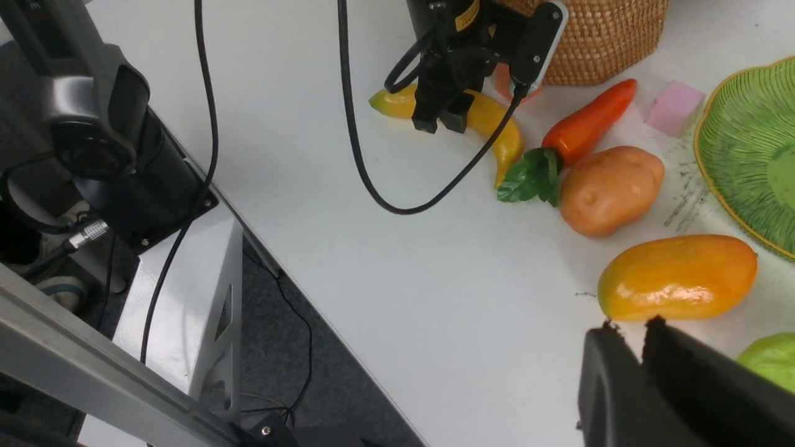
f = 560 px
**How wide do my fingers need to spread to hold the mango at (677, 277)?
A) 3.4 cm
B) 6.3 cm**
B

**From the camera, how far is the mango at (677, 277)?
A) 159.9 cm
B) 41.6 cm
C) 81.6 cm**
B

